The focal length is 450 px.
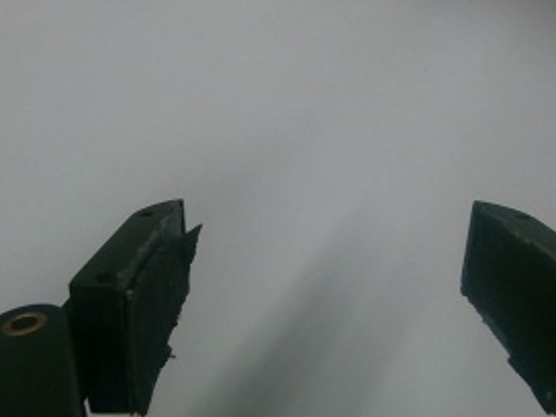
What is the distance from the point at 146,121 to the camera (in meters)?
0.203

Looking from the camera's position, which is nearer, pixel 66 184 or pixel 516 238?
pixel 516 238

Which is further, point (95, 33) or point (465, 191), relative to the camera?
point (95, 33)

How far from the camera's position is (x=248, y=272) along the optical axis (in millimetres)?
171

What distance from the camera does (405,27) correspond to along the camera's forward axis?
25.8cm

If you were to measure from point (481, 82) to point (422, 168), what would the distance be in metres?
0.076

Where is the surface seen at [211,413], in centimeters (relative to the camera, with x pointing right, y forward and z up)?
(-2.1, 14.5, -6.7)

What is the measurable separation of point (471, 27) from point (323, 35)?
9.5cm

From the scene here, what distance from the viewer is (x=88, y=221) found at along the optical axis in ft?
0.574

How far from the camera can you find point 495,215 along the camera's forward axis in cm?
9.1

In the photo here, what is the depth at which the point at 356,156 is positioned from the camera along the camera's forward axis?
205mm

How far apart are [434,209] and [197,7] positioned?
169mm

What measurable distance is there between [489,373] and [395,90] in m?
0.141

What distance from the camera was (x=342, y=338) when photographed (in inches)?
6.36

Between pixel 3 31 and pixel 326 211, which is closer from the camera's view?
pixel 326 211

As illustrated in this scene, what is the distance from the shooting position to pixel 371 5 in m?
0.265

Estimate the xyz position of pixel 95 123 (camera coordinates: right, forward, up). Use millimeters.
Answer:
(-82, 200, 38)

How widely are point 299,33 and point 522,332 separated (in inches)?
8.09

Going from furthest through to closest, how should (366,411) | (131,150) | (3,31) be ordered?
(3,31) > (131,150) > (366,411)

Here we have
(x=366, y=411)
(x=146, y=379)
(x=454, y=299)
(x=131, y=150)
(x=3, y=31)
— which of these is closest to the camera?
(x=146, y=379)

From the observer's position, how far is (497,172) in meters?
0.209

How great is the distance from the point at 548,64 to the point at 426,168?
0.122m

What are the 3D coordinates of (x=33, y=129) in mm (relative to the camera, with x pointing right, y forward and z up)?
(-106, 195, 34)
